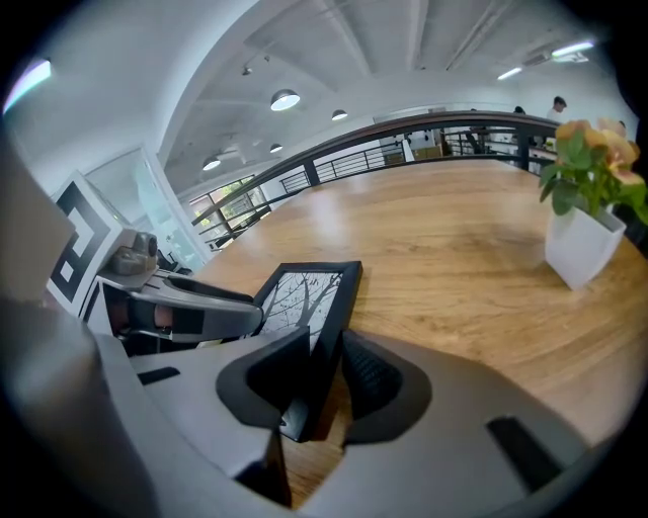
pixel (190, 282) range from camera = 13.0 cm
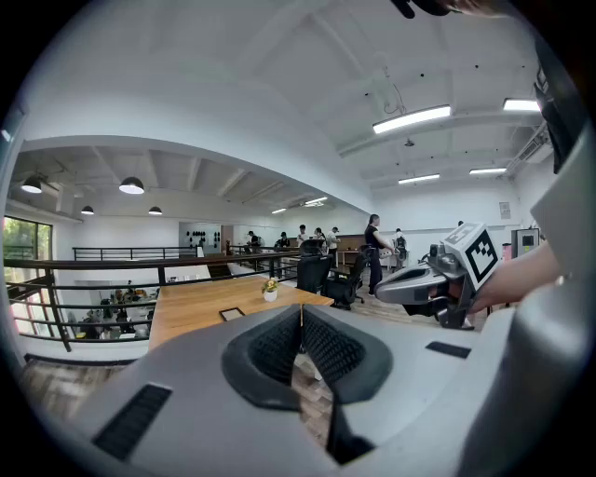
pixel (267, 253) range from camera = 183.3 cm
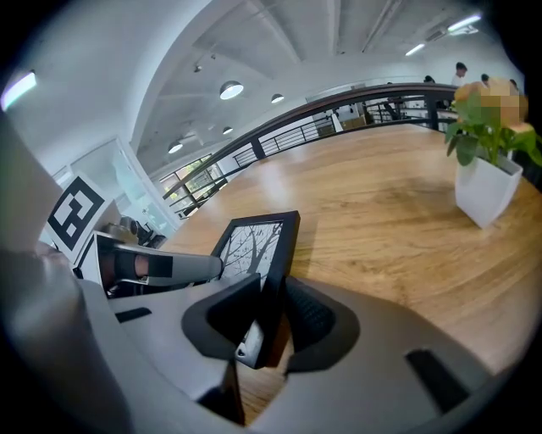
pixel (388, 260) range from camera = 8.5 cm
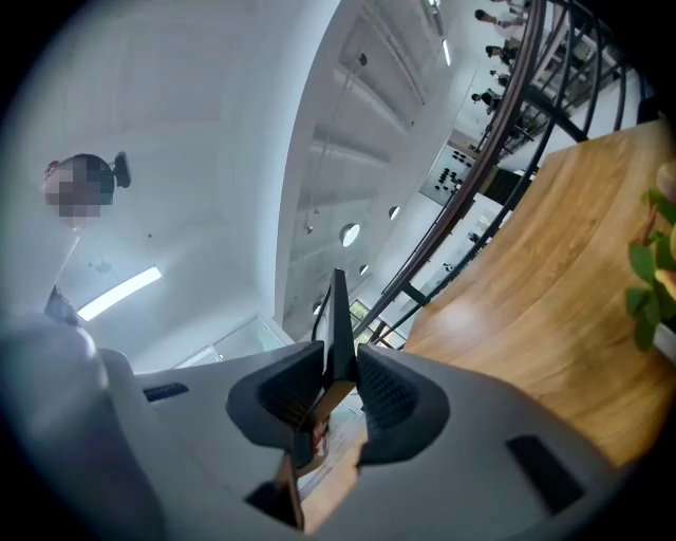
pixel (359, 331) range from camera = 143.7 cm
